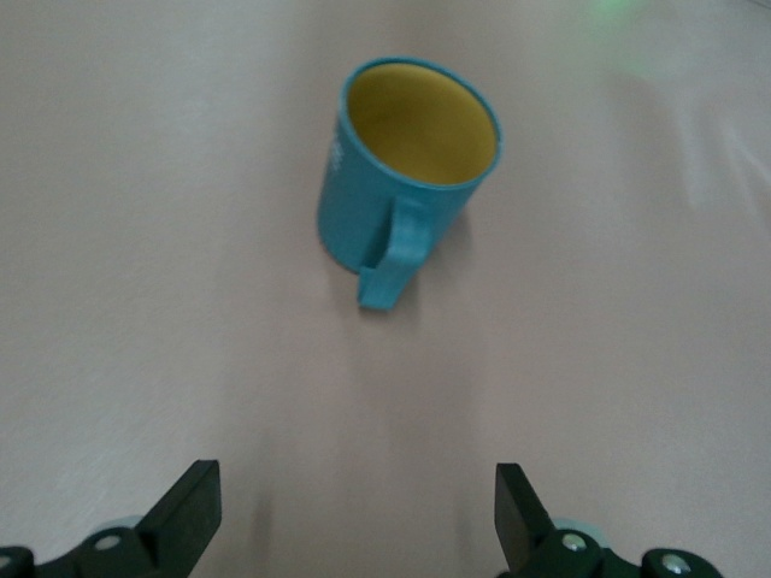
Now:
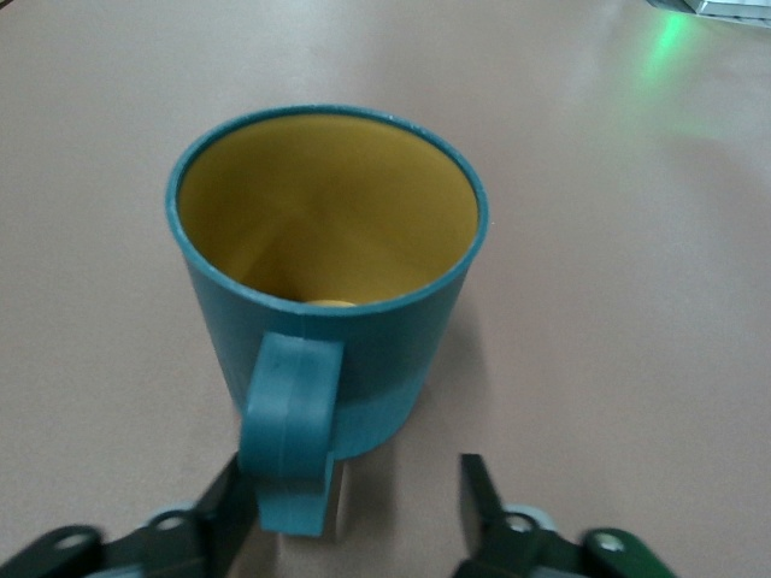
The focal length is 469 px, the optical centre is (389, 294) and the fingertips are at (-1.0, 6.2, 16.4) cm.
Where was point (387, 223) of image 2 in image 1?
[428, 131]
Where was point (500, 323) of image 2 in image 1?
[482, 206]
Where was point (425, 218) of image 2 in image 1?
[456, 132]
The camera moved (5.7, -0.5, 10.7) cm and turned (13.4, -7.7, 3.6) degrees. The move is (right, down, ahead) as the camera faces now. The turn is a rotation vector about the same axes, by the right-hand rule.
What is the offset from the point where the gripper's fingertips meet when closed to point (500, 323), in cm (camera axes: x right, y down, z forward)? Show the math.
Same point in image 1: (482, 206)
Lens distortion: small
Without the rotation = (482, 206) rotated by (-13.4, 7.7, -3.6) degrees = (545, 308)
Parallax in x = 545 - 500 = 45 px
Pixels from centre = 545 - 389 = 156 px
Depth = (focal length * move right - pixels from centre * move ahead) / parallax = (469 * 5.7 - 156 * 10.7) / 45 = (2673.3 - 1669.2) / 45 = 1004.1 / 45 = 22.3 cm
Right of the camera = (x - centre x) * depth / focal length = (500 - 389) * 22.3 / 469 = 5.3 cm
Down from the camera = (y - centre y) * depth / focal length = (323 - 294) * 22.3 / 469 = 1.4 cm
From the fingertips = (right, down, depth) - fingertips = (5.3, 1.4, 22.3) - (-1.0, 6.2, 16.4) = (6.3, -4.8, 5.9) cm
Between the fingers? no
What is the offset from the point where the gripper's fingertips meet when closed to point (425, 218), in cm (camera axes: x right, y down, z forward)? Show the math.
Same point in image 1: (456, 132)
Lens distortion: small
Without the rotation = (456, 132) rotated by (-13.4, 7.7, -3.6) degrees = (510, 239)
Parallax in x = 510 - 425 = 85 px
Pixels from centre = 510 - 389 = 121 px
Depth = (focal length * move right - pixels from centre * move ahead) / parallax = (469 * 5.7 - 121 * 10.7) / 85 = (2673.3 - 1294.7) / 85 = 1378.6 / 85 = 16.2 cm
Right of the camera = (x - centre x) * depth / focal length = (425 - 389) * 16.2 / 469 = 1.2 cm
Down from the camera = (y - centre y) * depth / focal length = (218 - 294) * 16.2 / 469 = -2.6 cm
From the fingertips = (right, down, depth) - fingertips = (1.2, -2.6, 16.2) - (-1.0, 6.2, 16.4) = (2.2, -8.8, -0.2) cm
Between the fingers? no
